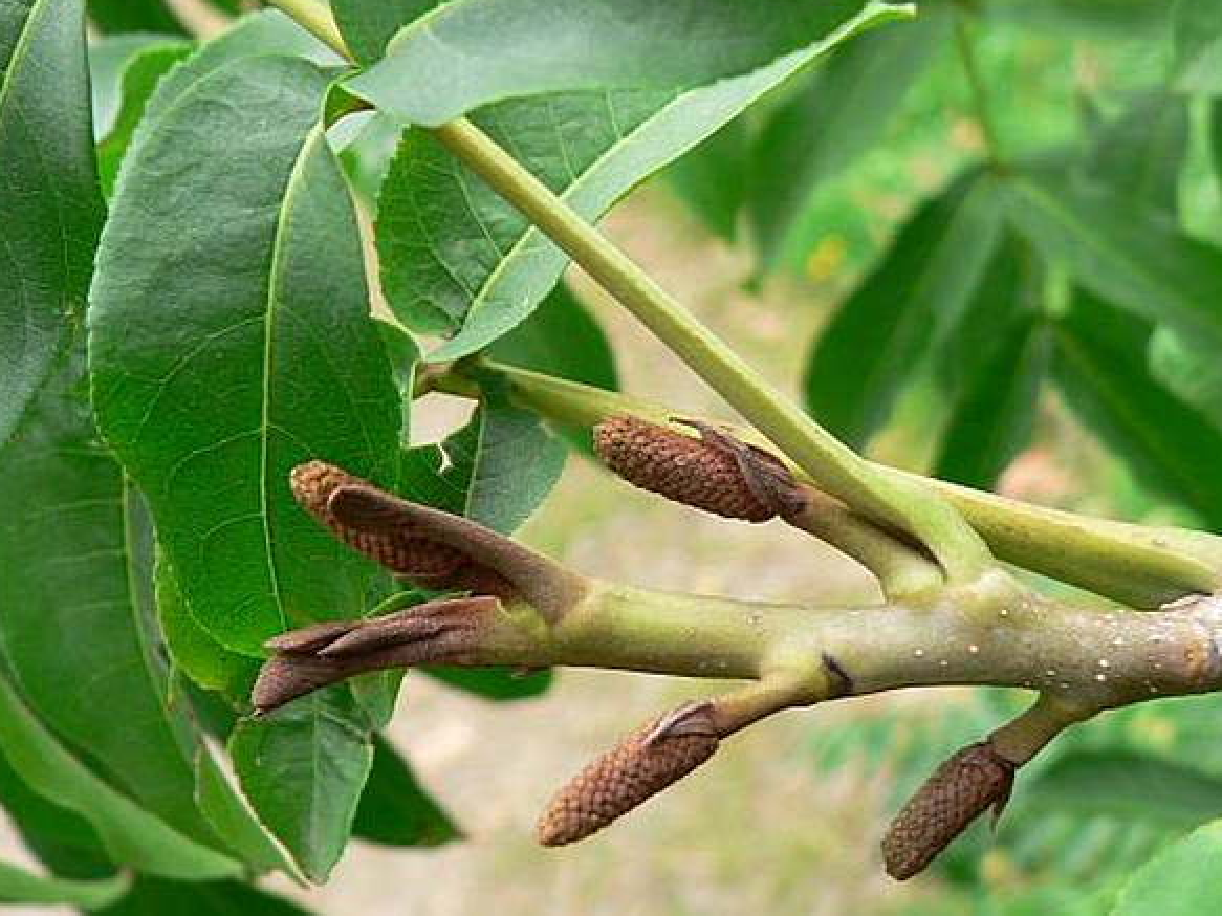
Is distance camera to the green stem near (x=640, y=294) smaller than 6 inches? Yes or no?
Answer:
No.
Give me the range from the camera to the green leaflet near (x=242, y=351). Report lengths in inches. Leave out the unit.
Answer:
12.8
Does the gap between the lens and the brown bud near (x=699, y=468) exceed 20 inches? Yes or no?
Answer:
No.
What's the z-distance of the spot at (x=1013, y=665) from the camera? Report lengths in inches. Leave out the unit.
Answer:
12.4
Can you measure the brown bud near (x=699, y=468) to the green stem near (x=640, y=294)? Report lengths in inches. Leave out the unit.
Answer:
0.7
